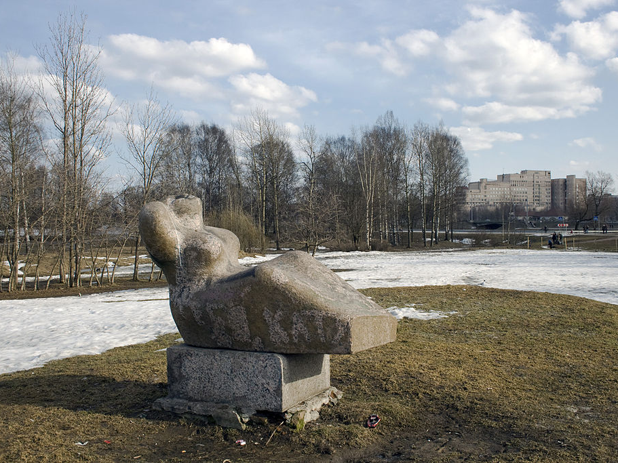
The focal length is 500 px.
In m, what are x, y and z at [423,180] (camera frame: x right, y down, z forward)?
(10.49, -4.66, 45.81)

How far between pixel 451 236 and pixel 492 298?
141ft

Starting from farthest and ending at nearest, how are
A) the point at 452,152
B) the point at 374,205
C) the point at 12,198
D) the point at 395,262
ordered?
the point at 452,152 → the point at 374,205 → the point at 395,262 → the point at 12,198

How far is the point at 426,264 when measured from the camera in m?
23.0

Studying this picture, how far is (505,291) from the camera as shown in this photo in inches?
495

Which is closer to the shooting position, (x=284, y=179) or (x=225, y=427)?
(x=225, y=427)

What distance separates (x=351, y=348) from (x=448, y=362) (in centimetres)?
292

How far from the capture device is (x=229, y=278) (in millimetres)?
4315

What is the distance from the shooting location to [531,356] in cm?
653

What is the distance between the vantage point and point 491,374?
5653 millimetres

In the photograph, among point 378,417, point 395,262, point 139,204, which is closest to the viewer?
point 378,417

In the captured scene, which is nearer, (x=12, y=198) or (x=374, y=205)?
(x=12, y=198)

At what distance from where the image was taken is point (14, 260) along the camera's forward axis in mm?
15696

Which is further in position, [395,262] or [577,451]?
[395,262]

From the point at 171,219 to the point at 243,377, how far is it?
5.06 feet

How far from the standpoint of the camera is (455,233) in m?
64.7

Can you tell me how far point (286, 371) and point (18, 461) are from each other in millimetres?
1983

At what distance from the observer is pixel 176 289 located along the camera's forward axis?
4539mm

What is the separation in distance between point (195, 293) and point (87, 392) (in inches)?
71.5

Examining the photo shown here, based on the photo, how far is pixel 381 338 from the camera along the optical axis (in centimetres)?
408

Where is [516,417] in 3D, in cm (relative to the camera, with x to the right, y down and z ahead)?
(179, 161, 433)

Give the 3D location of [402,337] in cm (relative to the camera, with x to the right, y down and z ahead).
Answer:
(145, 164, 775)

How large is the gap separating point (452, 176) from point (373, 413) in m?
46.4
